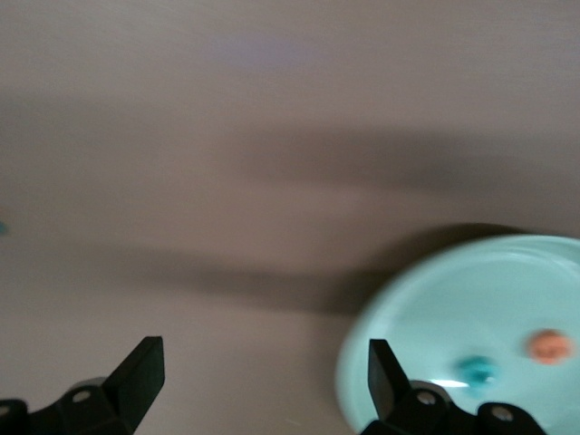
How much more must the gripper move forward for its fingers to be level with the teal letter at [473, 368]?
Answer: 2.8 inches
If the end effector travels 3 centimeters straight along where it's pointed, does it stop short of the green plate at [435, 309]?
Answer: Yes
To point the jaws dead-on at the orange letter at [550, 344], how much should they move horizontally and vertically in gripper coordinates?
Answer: Right by 7.4 inches, then down by 1.4 inches
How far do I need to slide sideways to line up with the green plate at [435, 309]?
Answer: Right by 4.2 inches
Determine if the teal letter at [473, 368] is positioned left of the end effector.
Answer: No
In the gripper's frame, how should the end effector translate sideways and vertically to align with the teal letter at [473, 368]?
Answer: Right by 5.4 inches, then down by 2.1 inches
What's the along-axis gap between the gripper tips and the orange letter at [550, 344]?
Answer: 2.7 inches
